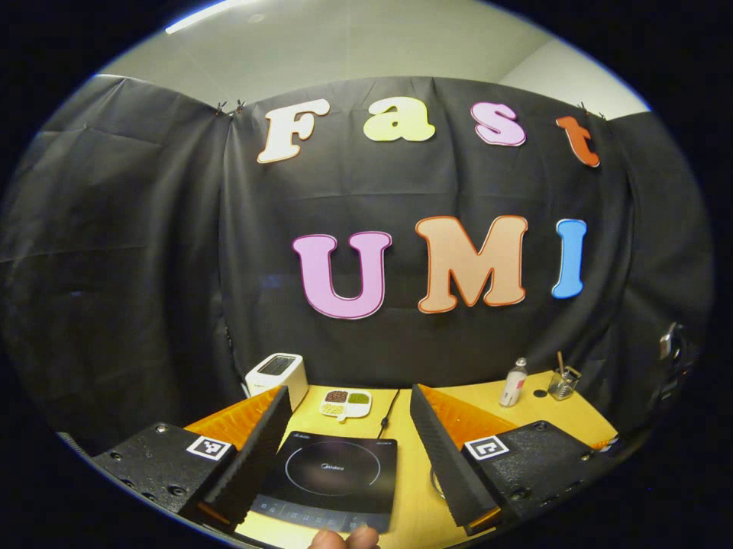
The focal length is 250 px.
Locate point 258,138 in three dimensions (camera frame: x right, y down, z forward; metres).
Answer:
(-0.409, -0.609, 0.744)

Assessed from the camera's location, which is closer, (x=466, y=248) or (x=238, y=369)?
(x=466, y=248)

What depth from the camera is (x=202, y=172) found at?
70.8 cm

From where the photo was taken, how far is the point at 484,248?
25.75 inches

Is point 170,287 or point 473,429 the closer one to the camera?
point 473,429

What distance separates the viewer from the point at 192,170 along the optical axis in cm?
65.8

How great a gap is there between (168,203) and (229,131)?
49.9 cm

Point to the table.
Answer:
(573, 419)

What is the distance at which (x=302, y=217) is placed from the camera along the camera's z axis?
0.73m

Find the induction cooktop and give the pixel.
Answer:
(328, 480)

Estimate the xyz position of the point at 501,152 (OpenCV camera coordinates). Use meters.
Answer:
(0.444, -0.450, 0.610)

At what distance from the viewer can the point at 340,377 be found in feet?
2.57

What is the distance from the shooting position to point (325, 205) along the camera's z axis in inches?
28.12

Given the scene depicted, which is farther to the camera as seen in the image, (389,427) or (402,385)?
(402,385)

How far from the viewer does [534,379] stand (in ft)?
2.17

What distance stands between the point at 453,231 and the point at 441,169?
0.22 m

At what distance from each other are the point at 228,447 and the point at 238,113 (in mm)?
1295

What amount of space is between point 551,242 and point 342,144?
0.77m

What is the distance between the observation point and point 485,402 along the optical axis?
600mm
